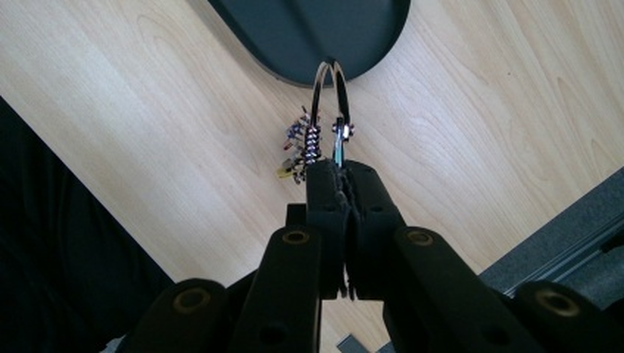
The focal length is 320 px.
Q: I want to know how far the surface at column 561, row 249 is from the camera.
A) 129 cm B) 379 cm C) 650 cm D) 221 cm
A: A)
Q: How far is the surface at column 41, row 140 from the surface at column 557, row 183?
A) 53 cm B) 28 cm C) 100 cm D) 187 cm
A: A)
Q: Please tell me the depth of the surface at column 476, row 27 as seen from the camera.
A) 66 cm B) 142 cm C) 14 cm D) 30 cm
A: D)
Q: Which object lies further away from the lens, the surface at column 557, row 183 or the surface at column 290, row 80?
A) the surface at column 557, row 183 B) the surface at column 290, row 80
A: A)
